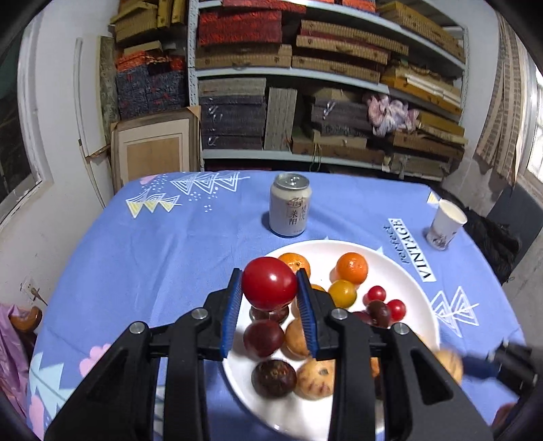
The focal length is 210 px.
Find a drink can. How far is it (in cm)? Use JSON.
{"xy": [291, 192], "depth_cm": 30.1}
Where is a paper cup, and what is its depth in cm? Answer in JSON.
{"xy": [445, 222], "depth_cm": 29.2}
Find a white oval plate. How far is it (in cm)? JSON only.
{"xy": [404, 288], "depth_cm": 23.5}
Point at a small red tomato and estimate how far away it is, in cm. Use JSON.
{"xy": [396, 307], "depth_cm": 20.5}
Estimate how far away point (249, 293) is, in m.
0.111
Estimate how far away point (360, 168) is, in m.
1.309
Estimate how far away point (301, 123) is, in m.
1.249
